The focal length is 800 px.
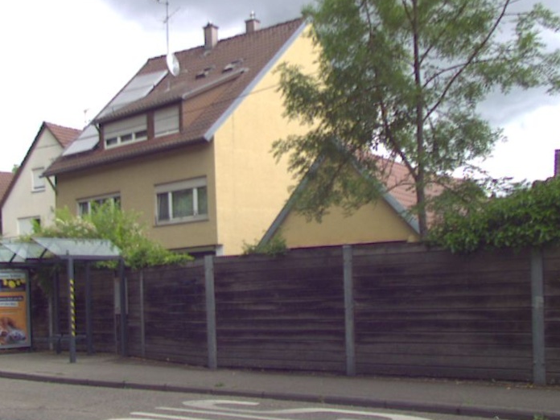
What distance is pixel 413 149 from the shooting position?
14.6 metres

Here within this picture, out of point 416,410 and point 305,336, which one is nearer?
point 416,410

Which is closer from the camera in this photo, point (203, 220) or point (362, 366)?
point (362, 366)

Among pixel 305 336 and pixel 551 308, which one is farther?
pixel 305 336

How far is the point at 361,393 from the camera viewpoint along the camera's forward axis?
11.0m

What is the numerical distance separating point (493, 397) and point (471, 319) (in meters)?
1.80

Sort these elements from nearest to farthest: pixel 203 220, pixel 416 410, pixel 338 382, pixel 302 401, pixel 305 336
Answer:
pixel 416 410
pixel 302 401
pixel 338 382
pixel 305 336
pixel 203 220

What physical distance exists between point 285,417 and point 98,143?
80.2ft

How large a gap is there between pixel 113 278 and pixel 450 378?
31.5 feet

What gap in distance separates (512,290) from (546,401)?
2144 mm

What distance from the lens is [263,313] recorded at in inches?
557

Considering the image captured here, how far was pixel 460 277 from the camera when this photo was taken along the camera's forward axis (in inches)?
473

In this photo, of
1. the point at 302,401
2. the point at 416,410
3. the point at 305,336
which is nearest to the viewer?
the point at 416,410

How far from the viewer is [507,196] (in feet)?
41.9

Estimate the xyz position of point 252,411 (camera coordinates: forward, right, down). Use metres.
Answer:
(10.55, -0.37, 2.61)

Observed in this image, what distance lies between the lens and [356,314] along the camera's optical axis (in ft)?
42.5

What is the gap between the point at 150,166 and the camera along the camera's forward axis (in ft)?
98.8

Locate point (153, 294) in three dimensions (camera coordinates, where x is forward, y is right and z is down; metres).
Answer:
(16.89, -2.71, 1.74)

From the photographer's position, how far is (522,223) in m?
11.4

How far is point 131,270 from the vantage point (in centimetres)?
1801

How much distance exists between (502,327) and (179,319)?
6732 millimetres

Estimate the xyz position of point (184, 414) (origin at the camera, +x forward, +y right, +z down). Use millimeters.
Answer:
(10348, -1267, 2626)

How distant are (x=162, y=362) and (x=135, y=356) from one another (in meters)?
1.39
